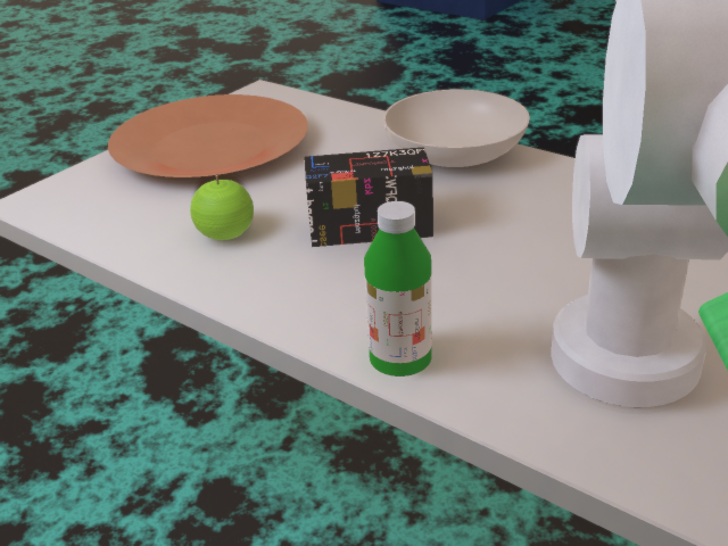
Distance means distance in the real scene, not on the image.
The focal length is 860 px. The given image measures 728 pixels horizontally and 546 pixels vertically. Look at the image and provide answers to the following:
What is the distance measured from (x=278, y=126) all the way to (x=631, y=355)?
0.648m

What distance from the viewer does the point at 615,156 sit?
0.382 meters

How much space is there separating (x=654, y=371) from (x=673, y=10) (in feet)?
1.349

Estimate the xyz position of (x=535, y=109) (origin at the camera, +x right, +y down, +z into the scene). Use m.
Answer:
(0.556, -0.530, 2.792)

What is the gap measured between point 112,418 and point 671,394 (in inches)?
48.01

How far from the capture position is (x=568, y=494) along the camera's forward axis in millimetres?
641

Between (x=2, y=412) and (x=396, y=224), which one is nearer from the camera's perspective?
(x=396, y=224)

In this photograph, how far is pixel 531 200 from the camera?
39.21 inches

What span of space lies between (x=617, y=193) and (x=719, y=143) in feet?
0.229

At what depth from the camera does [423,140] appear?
1135 millimetres

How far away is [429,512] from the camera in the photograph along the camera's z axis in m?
1.421

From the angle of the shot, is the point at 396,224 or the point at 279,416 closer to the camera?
the point at 396,224

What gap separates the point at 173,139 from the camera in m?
1.180

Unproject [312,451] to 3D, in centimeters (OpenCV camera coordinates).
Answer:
(-9.3, 32.1, 155.1)

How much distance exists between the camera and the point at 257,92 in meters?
1.321

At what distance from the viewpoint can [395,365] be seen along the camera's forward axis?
74.0 centimetres
